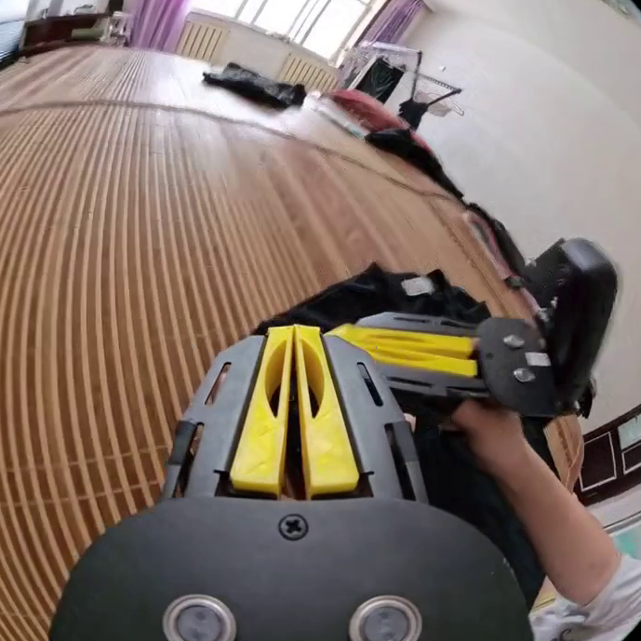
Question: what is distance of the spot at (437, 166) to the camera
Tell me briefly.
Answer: Maybe 1.288m.

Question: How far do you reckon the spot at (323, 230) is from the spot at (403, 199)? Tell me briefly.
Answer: Close to 0.531m.

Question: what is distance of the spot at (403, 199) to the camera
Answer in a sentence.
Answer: It's 0.803m away.

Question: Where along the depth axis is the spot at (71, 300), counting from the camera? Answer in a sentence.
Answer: That's 0.156m.

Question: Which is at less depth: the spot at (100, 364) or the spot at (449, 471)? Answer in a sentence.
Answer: The spot at (100, 364) is nearer.

